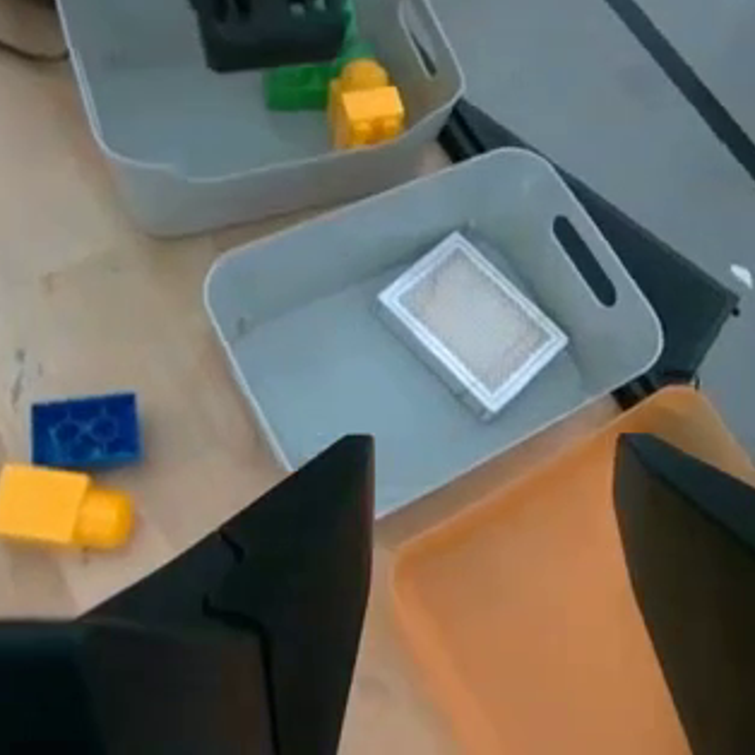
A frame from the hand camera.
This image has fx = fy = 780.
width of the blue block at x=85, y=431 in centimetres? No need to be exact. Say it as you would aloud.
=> five centimetres
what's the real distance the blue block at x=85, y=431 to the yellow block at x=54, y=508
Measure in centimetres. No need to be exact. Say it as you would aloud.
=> four centimetres
